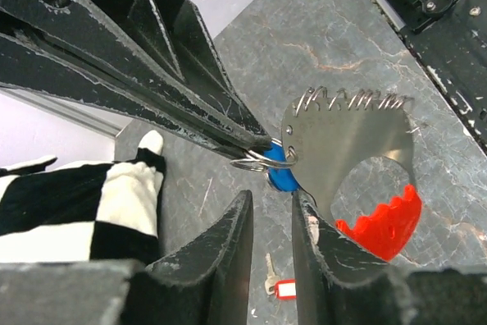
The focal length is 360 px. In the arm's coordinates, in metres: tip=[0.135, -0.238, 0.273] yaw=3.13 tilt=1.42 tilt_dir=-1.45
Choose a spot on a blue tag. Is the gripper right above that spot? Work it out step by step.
Blue tag: pixel (280, 175)
Where the gripper would land: (461, 273)
Error right in the picture ≈ 0.011 m (measured in the arm's xy plane; from this camera angle, the point appears left of the landing spot)
Error up in the picture ≈ 0.005 m
Picture right, in the arm's axes = (cos(yaw), sin(yaw)) = (cos(3.13), sin(3.13)) = (-1.000, 0.012)
Picture up, in the arm's axes = (-sin(yaw), cos(yaw)) = (-0.012, -1.000)
Move = error right × picture right + error up × picture up = 0.011 × (-1.000, 0.012) + 0.005 × (-0.012, -1.000) = (-0.011, -0.005) m
New position = tip + move = (0.135, -0.238) + (-0.011, -0.005) = (0.124, -0.243) m
Distance to move = √((-0.011)² + (-0.005)²) = 0.012 m
Lined up (within 0.02 m)? 0.012 < 0.02, so yes
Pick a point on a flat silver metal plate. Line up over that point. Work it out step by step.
Flat silver metal plate: pixel (349, 141)
Where the gripper would land: (461, 273)
Error right in the picture ≈ 0.031 m (measured in the arm's xy plane; from this camera angle, the point appears left of the landing spot)
Error up in the picture ≈ 0.022 m
Picture right, in the arm's axes = (cos(yaw), sin(yaw)) = (cos(3.13), sin(3.13)) = (-1.000, 0.012)
Picture up, in the arm's axes = (-sin(yaw), cos(yaw)) = (-0.012, -1.000)
Move = error right × picture right + error up × picture up = 0.031 × (-1.000, 0.012) + 0.022 × (-0.012, -1.000) = (-0.031, -0.022) m
New position = tip + move = (0.135, -0.238) + (-0.031, -0.022) = (0.104, -0.260) m
Distance to move = √((-0.031)² + (-0.022)²) = 0.038 m
Already lined up (within 0.02 m)? 0.038 ≥ 0.02, so no
